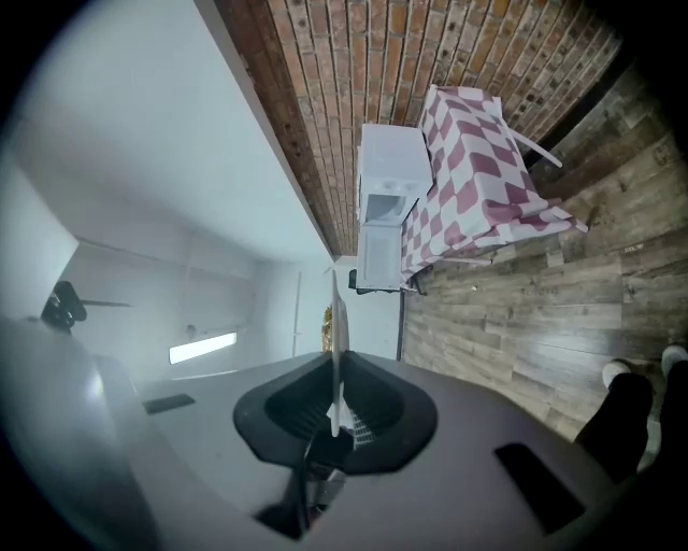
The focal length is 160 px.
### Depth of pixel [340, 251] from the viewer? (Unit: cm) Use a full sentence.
Looking through the camera, pixel [340, 251] is about 285.4 centimeters away.

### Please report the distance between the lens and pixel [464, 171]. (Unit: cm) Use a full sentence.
Measured from the camera, pixel [464, 171] is 30.8 centimeters away.

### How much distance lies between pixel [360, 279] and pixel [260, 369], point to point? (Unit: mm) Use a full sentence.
In the real scene, pixel [360, 279] and pixel [260, 369] are separated by 843 millimeters, point to point.

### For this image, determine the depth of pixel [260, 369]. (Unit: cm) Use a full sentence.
The distance between the lens and pixel [260, 369] is 7.2 centimeters.

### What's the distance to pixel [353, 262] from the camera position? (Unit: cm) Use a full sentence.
In this image, the depth of pixel [353, 262] is roughly 315.3 centimeters.

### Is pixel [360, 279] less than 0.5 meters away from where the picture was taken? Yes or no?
No.

